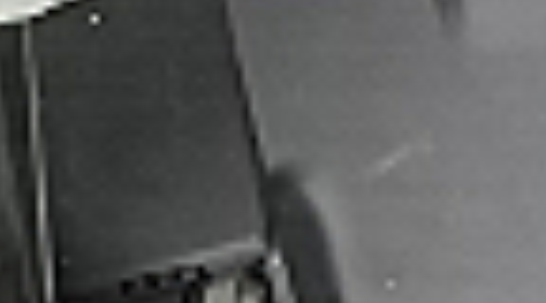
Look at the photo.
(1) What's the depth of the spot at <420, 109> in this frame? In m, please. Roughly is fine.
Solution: 0.40 m
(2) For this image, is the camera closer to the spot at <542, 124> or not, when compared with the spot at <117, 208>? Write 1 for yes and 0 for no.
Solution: 1
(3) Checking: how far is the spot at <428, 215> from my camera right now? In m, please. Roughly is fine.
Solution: 0.39 m
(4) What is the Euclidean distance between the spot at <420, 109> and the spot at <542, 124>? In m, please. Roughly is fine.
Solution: 0.06 m
